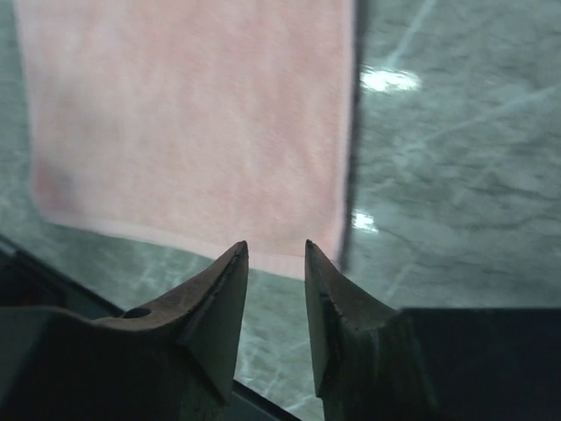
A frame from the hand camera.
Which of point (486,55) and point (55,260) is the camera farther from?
That's point (55,260).
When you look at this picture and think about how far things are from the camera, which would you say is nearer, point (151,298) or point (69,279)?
Point (151,298) sits closer.
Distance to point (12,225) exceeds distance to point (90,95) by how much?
Depth difference is 13.7 centimetres.
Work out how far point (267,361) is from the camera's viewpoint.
Maybe 26.8 centimetres.
